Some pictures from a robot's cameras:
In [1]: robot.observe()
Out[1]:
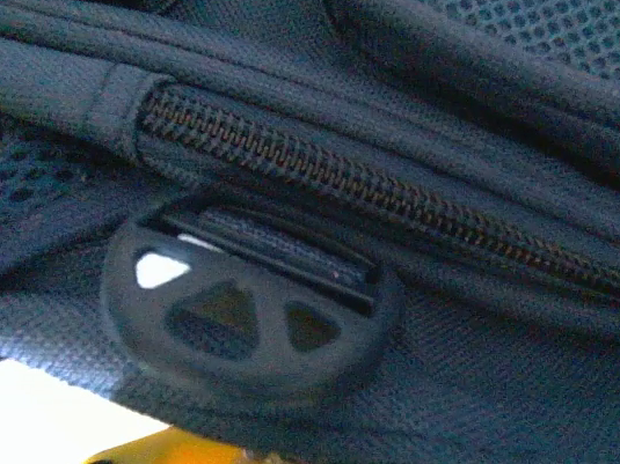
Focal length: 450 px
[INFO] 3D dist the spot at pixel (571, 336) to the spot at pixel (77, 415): 0.169 m
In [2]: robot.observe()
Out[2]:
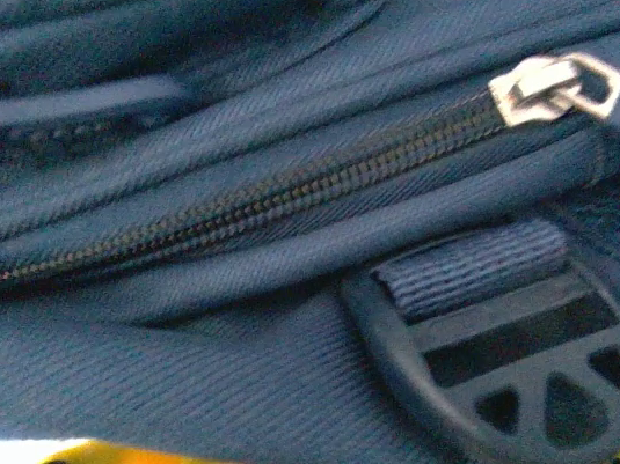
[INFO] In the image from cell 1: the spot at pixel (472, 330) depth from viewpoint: 0.073 m
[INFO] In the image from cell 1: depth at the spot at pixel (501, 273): 0.074 m
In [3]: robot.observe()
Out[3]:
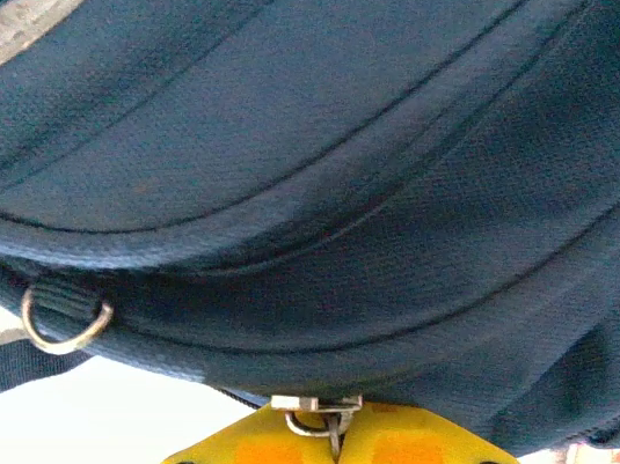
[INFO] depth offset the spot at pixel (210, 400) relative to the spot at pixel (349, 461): 0.148 m
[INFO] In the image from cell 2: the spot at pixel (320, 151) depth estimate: 0.075 m
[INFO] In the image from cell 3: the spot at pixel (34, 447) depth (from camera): 0.224 m
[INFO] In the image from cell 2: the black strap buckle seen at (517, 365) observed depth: 0.062 m
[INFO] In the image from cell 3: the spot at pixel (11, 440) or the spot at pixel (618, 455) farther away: The spot at pixel (11, 440)
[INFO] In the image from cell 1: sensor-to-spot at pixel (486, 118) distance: 0.084 m
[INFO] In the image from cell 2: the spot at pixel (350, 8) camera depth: 0.080 m
